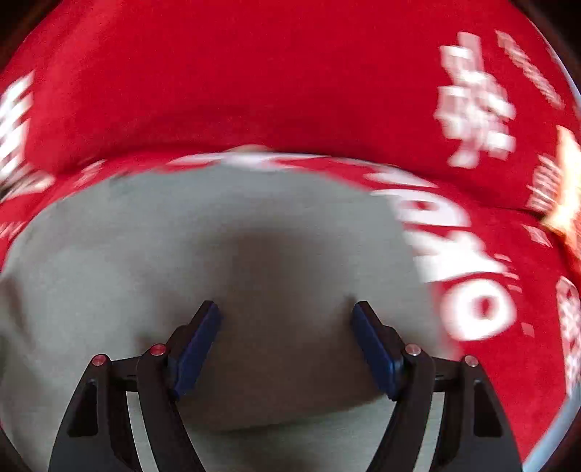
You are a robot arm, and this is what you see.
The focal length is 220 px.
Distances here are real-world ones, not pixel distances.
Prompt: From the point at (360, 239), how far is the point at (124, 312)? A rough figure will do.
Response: Around 17 centimetres

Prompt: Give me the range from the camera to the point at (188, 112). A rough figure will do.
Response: Around 19 centimetres

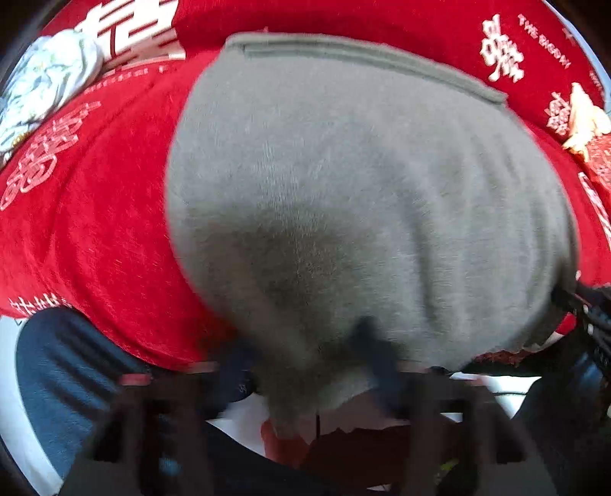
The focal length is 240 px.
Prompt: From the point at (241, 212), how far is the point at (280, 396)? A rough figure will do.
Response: Around 9 centimetres

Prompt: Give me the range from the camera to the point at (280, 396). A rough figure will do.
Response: Around 10 centimetres

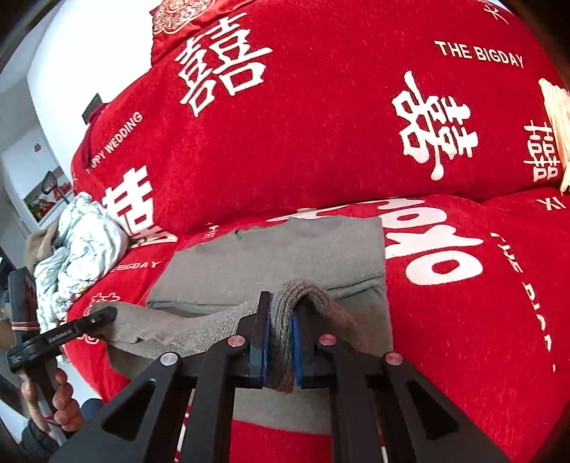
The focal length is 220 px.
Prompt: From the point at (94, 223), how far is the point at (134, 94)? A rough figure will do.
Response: Around 46 centimetres

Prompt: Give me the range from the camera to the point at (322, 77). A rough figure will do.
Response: Around 32 centimetres

